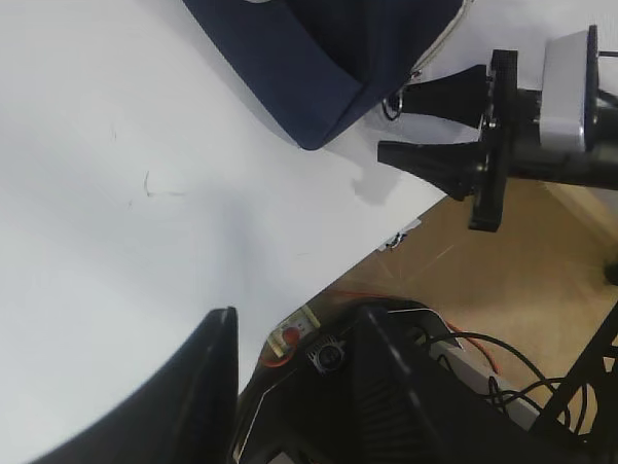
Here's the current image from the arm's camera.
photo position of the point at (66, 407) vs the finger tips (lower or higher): Lower.
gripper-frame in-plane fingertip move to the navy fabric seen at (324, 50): Right: 19 mm and up: 52 mm.
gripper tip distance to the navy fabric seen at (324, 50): 255 mm.
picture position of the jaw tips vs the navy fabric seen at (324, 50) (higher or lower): Lower.
